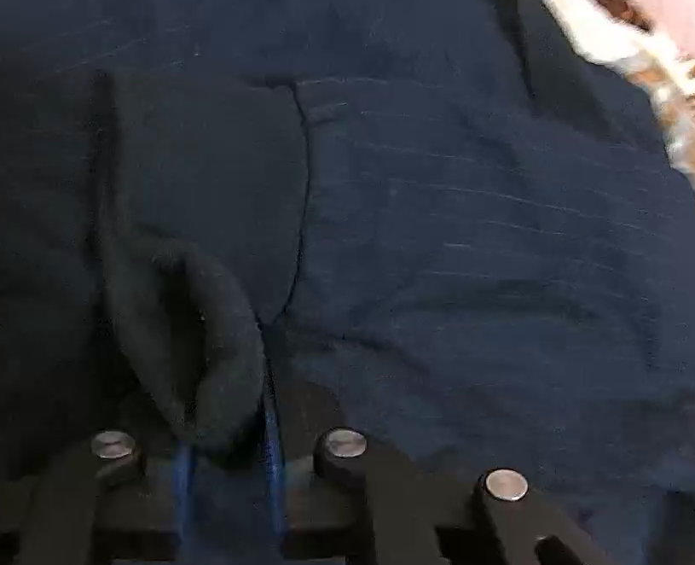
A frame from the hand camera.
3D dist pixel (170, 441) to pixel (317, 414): 27 millimeters
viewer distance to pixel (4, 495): 64 millimeters
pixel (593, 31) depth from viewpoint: 303 millimeters
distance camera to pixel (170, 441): 86 millimeters
